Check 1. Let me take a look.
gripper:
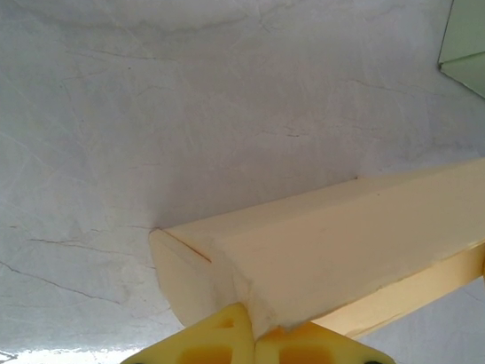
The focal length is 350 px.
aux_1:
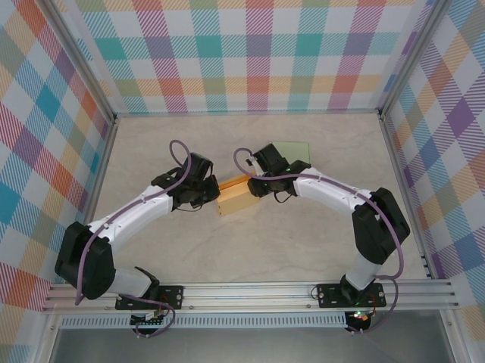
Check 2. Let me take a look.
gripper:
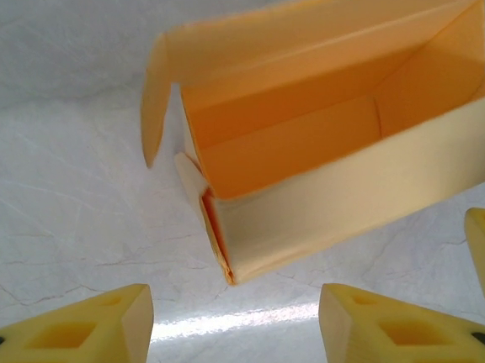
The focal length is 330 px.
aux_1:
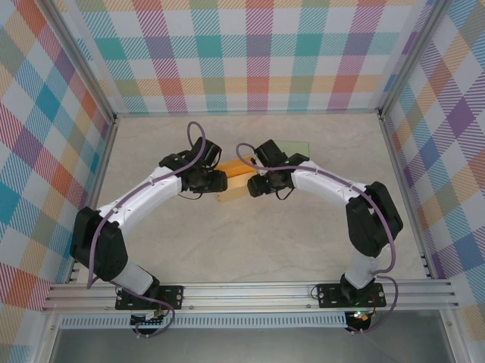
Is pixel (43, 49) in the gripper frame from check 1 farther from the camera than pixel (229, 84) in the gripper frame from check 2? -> Yep
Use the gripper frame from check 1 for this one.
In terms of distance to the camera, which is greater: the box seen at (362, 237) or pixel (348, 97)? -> Pixel (348, 97)
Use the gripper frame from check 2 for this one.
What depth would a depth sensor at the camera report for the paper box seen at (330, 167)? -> Roughly 11.9 centimeters
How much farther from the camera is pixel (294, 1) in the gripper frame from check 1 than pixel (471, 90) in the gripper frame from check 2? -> 5.9 centimeters
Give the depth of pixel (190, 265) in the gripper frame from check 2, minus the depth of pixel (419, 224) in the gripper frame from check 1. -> 11.4 centimeters
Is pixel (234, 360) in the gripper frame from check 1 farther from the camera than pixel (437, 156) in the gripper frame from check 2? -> Nope
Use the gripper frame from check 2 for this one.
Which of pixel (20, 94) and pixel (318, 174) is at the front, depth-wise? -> Pixel (318, 174)
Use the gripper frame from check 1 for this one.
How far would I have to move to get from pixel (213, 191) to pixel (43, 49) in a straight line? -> Roughly 10.9 centimeters
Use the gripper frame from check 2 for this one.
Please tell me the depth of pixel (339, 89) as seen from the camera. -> Roughly 19.9 centimeters
